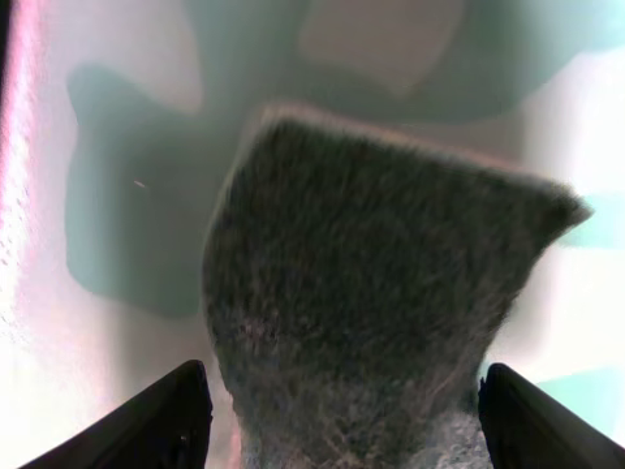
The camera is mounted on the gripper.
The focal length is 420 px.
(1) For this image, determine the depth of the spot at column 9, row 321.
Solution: 99 millimeters.
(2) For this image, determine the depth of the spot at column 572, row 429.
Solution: 62 millimeters.
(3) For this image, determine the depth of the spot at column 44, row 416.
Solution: 102 millimeters.
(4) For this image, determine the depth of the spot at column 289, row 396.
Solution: 86 millimeters.
